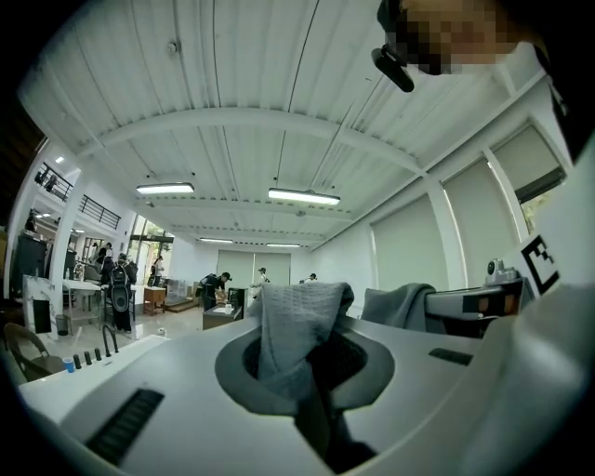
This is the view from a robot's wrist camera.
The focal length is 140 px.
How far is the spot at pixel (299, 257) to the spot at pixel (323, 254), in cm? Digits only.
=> 91.8
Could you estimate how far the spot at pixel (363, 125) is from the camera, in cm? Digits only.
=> 128.4
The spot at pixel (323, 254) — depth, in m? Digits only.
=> 5.325
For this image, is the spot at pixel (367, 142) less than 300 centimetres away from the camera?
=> yes
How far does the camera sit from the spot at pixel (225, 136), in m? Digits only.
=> 1.399
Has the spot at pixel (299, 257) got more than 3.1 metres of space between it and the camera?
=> yes
